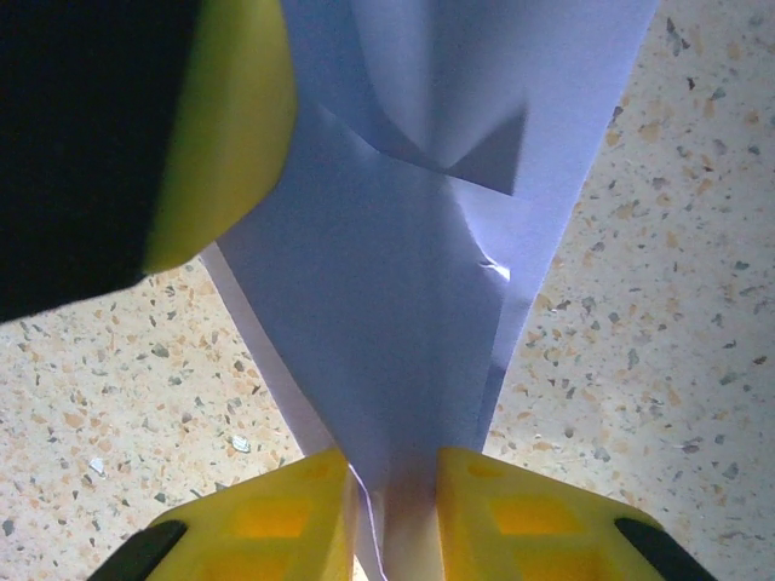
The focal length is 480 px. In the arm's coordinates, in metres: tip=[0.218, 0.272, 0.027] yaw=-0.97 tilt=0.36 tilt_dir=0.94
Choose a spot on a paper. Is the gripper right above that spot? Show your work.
Paper: at (380, 281)
Spot straight below the gripper: (403, 444)
Offset right in the image ≈ -0.005 m
Offset up in the image ≈ 0.036 m
Image right, in the arm's axes = (cos(yaw), sin(yaw)) = (cos(-0.97), sin(-0.97)) = (0.565, -0.825)
Image up, in the arm's axes = (-sin(yaw), cos(yaw)) = (0.825, 0.565)
Move = offset right · image right + offset up · image up = -0.005 · (0.565, -0.825) + 0.036 · (0.825, 0.565) = (0.027, 0.024) m
Target = tip + move = (0.218, 0.272) + (0.027, 0.024) = (0.245, 0.296) m
Length of the move = √(0.027² + 0.024²) = 0.036 m
Lined up (within 0.02 m)? 0.036 ≥ 0.02, so no
